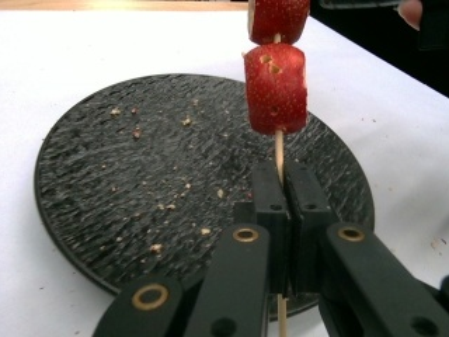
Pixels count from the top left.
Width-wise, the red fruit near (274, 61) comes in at 0.019 m.
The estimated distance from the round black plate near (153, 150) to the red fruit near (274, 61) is 0.134 m.
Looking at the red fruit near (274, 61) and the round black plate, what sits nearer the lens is the red fruit.
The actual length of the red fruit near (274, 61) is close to 0.027 m.
